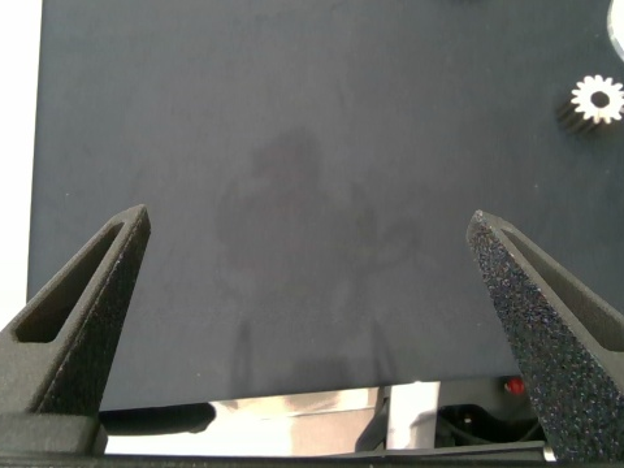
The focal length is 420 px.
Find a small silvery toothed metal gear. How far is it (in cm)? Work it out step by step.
Position in the image: (593, 109)
Edge pixels: (572, 90), (614, 121)
Span in pixels = sqrt((614 - 572)**2 + (121 - 90)**2) = 52 px
Physical span ~ 4.0 cm
Depth = focal length * physical span / span in pixels = 420 * 4.0 / 52 = 32.3 cm
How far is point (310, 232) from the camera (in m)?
0.357
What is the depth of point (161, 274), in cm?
36.1
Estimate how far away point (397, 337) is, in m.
0.331
